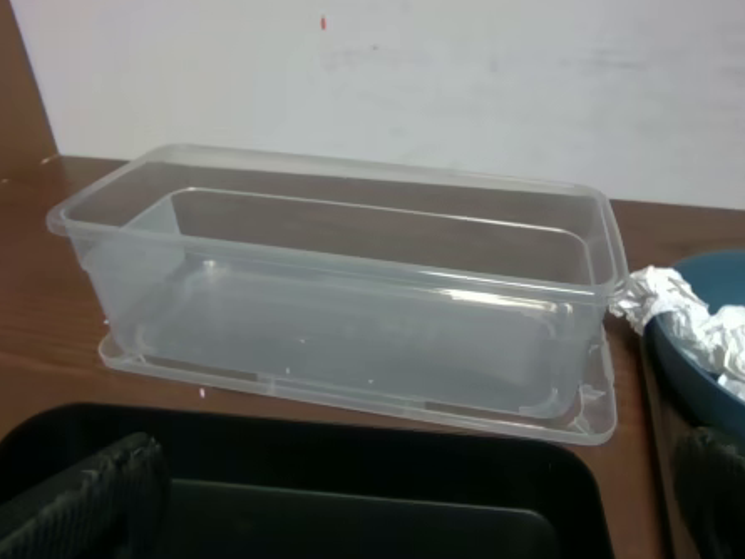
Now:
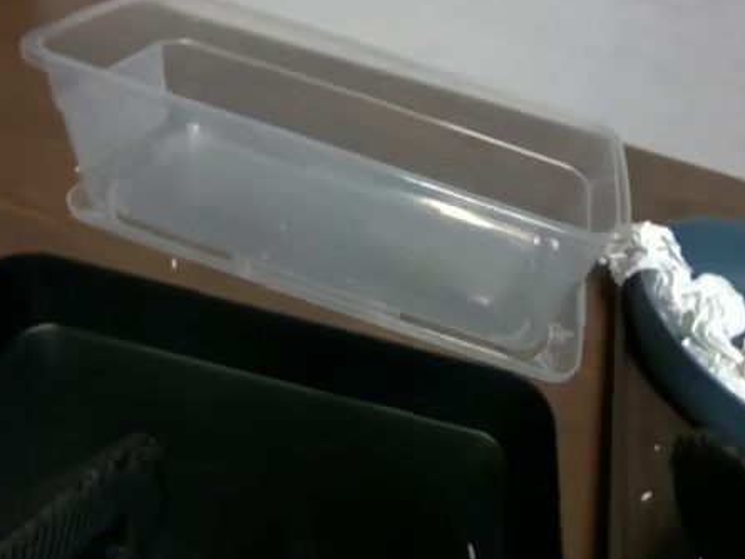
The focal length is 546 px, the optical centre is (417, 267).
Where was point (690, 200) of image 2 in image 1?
[698, 239]
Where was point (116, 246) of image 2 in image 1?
[147, 387]
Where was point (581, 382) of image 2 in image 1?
[623, 439]
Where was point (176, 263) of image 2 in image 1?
[204, 392]
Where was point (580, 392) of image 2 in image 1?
[623, 450]
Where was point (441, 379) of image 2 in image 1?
[474, 460]
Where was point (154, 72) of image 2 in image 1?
[167, 221]
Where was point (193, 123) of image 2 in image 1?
[208, 259]
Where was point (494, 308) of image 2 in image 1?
[520, 381]
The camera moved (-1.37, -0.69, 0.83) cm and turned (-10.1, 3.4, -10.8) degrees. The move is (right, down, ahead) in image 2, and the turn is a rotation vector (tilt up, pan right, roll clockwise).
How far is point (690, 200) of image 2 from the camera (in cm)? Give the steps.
In image 1: (698, 239)
Lens distortion: small
With the camera's turn undone = (698, 239) rotated by (10.1, -3.4, 10.8) degrees = (672, 194)
Disparity in x = 672 - 690 = -18 px
Pixels from centre = 672 - 417 = 255 px
Depth = (focal length * move right - pixels from centre * move ahead) / disparity = (546 * (-1.37) - 255 * 0.83) / (-18) = (-748.02 - 211.65) / (-18) = -959.67 / (-18) = 53.3 cm
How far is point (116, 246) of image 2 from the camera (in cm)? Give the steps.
In image 1: (147, 387)
Lens distortion: small
With the camera's turn undone = (147, 387) rotated by (10.1, -3.4, 10.8) degrees = (101, 235)
Disparity in x = 101 - 116 = -15 px
Pixels from centre = 101 - 417 = -316 px
Depth = (focal length * move right - pixels from centre * move ahead) / disparity = (546 * (-1.37) - (-316) * 0.83) / (-15) = (-748.02 - (-262.28)) / (-15) = -485.74 / (-15) = 32.4 cm
